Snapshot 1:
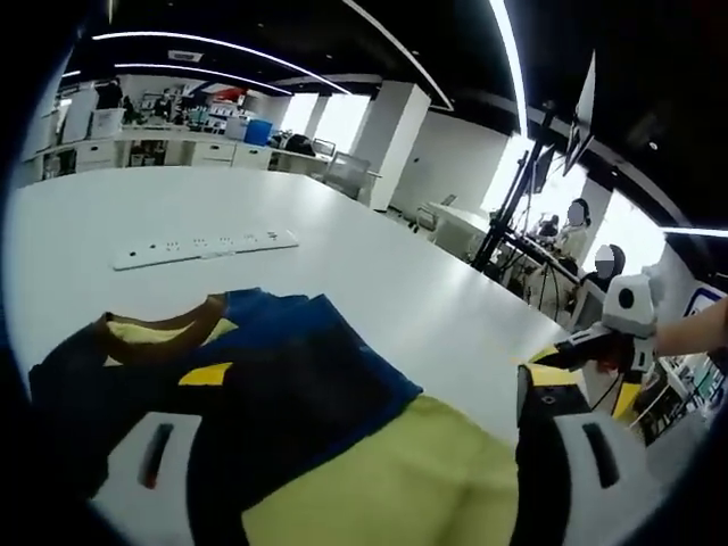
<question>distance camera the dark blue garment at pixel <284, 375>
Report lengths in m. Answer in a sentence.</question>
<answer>Seen from the camera, the dark blue garment at pixel <284, 375> lies at a depth of 0.153 metres.</answer>
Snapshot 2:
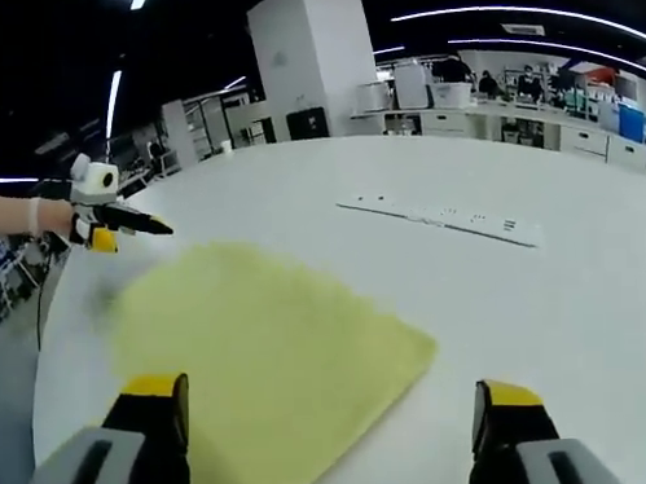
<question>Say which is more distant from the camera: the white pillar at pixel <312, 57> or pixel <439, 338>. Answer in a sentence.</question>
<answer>Comparing the white pillar at pixel <312, 57> with pixel <439, 338>, the object at greater depth is the white pillar at pixel <312, 57>.</answer>
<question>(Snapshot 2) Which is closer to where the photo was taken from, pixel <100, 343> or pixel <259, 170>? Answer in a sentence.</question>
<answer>Weighing pixel <100, 343> against pixel <259, 170> for camera distance, the nearer is pixel <100, 343>.</answer>
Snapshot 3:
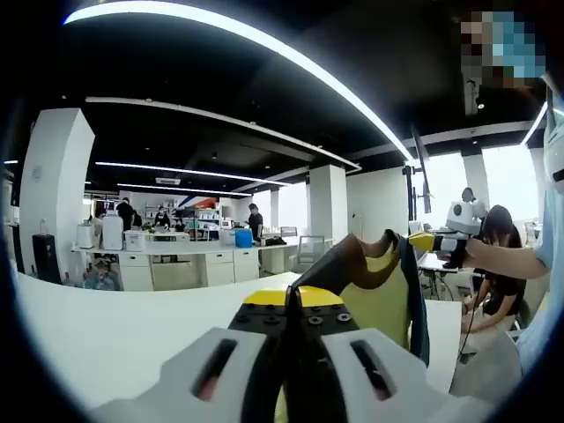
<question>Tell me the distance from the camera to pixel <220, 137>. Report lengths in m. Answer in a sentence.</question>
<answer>Judging by eye, pixel <220, 137> is 3.150 metres from the camera.</answer>
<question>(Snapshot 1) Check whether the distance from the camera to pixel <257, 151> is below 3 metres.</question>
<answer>Yes.</answer>
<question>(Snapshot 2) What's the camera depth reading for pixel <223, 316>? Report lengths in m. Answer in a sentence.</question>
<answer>The distance between the lens and pixel <223, 316> is 0.238 metres.</answer>
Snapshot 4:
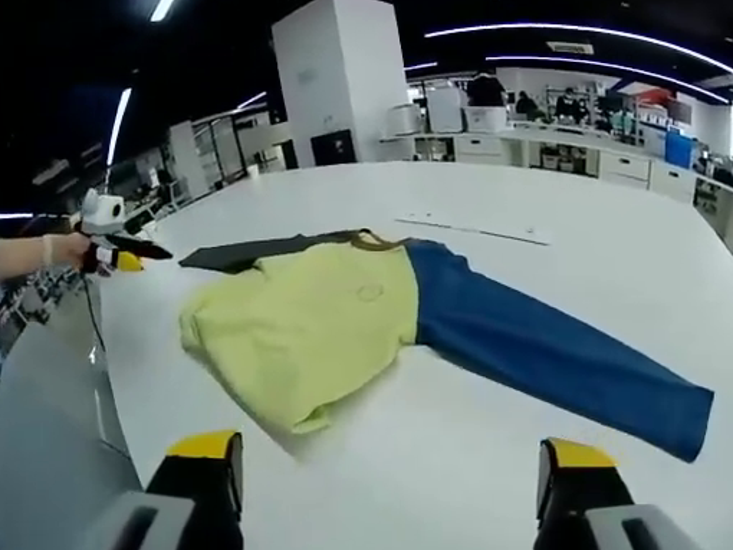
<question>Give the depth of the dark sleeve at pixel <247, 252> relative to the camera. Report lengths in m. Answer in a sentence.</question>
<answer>Judging by eye, the dark sleeve at pixel <247, 252> is 0.581 metres from the camera.</answer>
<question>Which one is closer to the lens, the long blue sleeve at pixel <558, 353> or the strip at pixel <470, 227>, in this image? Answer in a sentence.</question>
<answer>Between the long blue sleeve at pixel <558, 353> and the strip at pixel <470, 227>, the one more in the foreground is the long blue sleeve.</answer>
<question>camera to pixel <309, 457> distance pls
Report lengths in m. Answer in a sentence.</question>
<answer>The camera sees pixel <309, 457> at a depth of 0.192 metres.</answer>
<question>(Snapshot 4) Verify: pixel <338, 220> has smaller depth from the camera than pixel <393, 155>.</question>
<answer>Yes.</answer>
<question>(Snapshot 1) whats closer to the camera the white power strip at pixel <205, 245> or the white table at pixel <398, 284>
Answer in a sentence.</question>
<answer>Weighing the white power strip at pixel <205, 245> against the white table at pixel <398, 284> for camera distance, the nearer is the white power strip.</answer>
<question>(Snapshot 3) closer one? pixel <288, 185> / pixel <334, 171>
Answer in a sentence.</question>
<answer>Between pixel <288, 185> and pixel <334, 171>, the lens is nearest to pixel <334, 171>.</answer>
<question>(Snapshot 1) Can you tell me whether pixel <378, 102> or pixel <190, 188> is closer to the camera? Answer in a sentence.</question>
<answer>In the comparison between pixel <378, 102> and pixel <190, 188>, the closer to the camera is pixel <190, 188>.</answer>
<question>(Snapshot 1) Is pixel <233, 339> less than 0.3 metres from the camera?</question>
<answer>Yes.</answer>
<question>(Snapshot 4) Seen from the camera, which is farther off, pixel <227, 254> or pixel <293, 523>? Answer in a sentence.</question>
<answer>Checking pixel <227, 254> against pixel <293, 523>, the farther from the camera turns out to be pixel <227, 254>.</answer>
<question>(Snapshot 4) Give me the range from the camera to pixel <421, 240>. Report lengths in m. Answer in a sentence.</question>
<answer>The camera depth at pixel <421, 240> is 0.431 metres.</answer>
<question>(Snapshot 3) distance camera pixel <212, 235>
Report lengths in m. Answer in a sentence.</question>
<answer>From where the picture was taken, pixel <212, 235> is about 5.499 metres away.</answer>
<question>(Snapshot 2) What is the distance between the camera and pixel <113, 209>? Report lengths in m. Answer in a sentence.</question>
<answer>The camera depth at pixel <113, 209> is 0.331 metres.</answer>
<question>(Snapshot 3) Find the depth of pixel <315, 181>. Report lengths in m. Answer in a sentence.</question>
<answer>The z-distance from the camera to pixel <315, 181> is 4.814 metres.</answer>
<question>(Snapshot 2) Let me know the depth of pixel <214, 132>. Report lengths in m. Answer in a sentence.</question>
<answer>The depth of pixel <214, 132> is 5.602 metres.</answer>
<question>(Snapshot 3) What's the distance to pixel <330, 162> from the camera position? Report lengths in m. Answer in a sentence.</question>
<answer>The z-distance from the camera to pixel <330, 162> is 4.567 metres.</answer>
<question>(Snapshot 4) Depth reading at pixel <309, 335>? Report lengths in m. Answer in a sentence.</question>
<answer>Relative to the camera, pixel <309, 335> sits at a depth of 0.304 metres.</answer>
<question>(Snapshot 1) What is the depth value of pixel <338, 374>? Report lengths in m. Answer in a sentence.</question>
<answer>Pixel <338, 374> has a depth from the camera of 0.174 metres.</answer>
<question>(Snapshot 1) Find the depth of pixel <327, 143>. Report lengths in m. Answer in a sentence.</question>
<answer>The distance from the camera to pixel <327, 143> is 4.031 metres.</answer>
